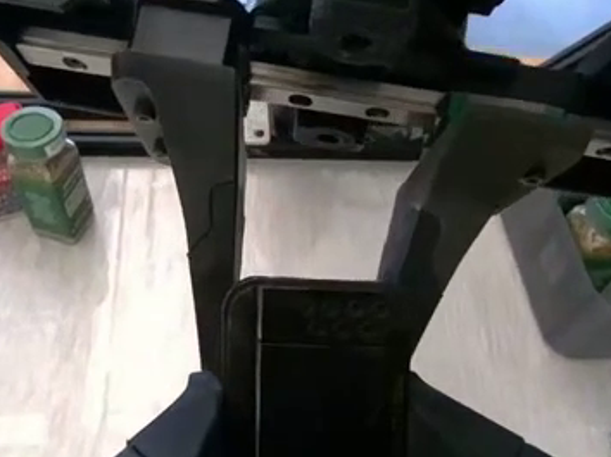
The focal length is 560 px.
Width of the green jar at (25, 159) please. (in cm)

About 5.3 centimeters, judging by the image.

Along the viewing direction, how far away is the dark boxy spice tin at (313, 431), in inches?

Its depth is about 3.5 inches.

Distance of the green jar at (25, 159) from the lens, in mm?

402 millimeters, roughly.

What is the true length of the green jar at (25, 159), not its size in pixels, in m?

About 0.111 meters, I think.

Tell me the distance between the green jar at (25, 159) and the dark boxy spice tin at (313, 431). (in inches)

Straight line: 14.9 inches.

